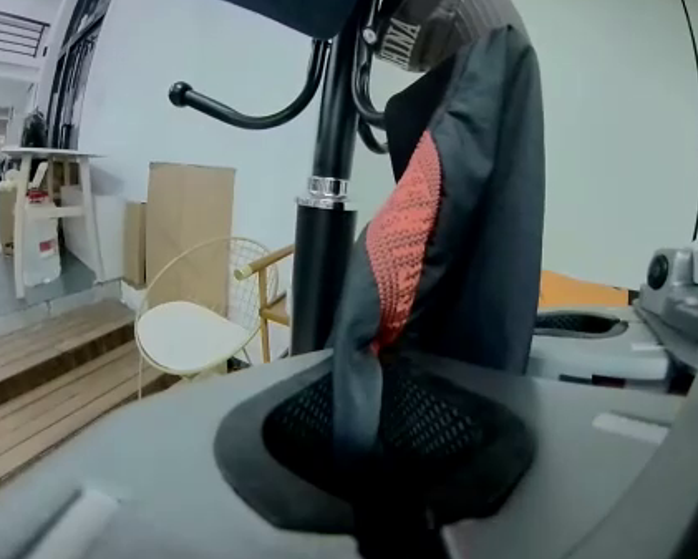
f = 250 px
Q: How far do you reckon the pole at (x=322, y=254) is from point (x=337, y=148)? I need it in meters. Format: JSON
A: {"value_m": 0.082}
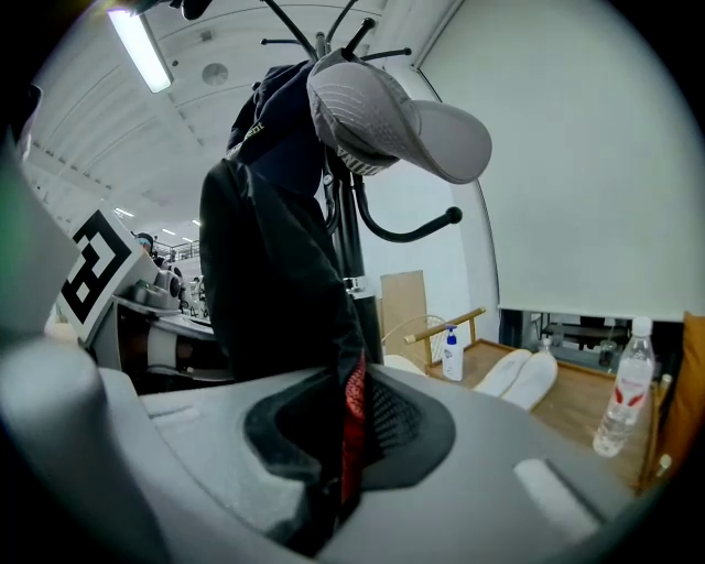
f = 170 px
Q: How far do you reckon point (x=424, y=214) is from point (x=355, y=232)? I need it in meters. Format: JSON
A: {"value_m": 0.882}
